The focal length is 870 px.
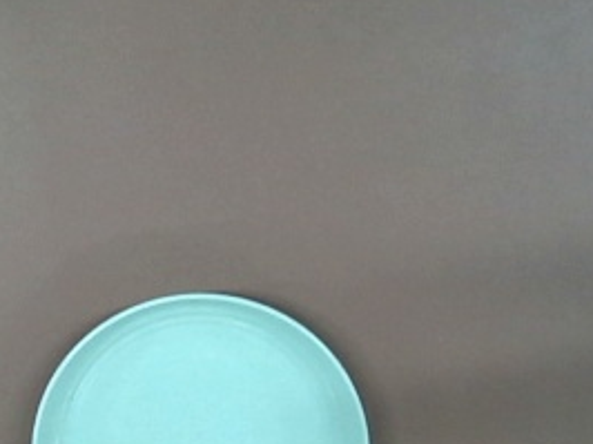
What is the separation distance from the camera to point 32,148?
0.50m

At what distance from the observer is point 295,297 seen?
517 millimetres

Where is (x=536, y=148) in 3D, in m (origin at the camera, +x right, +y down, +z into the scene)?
(0.137, -0.041, 0.526)

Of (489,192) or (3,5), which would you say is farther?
(489,192)

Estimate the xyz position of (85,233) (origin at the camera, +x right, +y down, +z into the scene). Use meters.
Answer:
(-0.125, 0.007, 0.502)

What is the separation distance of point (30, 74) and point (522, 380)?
0.34 metres

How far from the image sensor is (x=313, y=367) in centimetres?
50.8

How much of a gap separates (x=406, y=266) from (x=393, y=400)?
3.22 inches

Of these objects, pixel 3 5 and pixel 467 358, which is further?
pixel 467 358

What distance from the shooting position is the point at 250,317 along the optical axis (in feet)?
1.65

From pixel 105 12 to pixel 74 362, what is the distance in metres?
0.20

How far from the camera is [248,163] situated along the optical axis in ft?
1.67

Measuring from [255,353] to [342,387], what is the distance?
2.15 inches

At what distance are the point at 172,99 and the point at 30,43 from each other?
0.09m

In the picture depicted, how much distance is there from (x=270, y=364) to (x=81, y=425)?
0.393 feet

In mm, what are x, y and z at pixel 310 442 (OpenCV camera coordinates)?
(8, 133, 515)

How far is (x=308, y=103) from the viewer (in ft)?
1.68

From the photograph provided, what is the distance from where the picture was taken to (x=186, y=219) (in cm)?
50.7

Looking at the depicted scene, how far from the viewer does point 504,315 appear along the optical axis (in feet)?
1.74

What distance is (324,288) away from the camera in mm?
518
